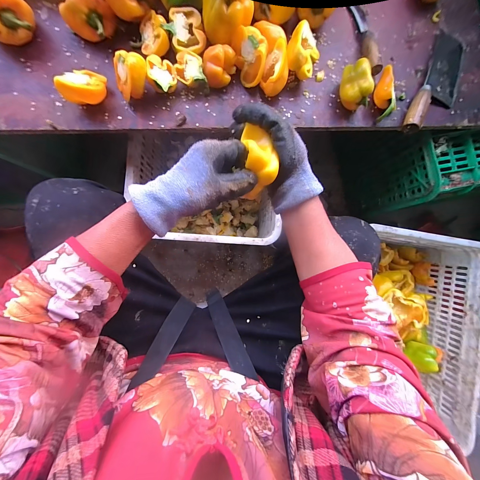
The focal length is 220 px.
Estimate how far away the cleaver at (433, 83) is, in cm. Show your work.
Edge pixels: (452, 35), (415, 130)
Physical size ≈ 20.4 cm
Size in pixels = √((452 − 415)² + (130 − 35)²) = 102 px
Distance = focal length × physical size / size in pixels = 220 × 20.4 / 102 = 44.0 cm
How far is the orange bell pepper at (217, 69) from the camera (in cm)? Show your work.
Edge pixels: (218, 44), (218, 88)
Physical size ≈ 8.2 cm
Size in pixels = 88 − 44 = 44 px
Distance = focal length × physical size / size in pixels = 220 × 8.2 / 44 = 41.0 cm
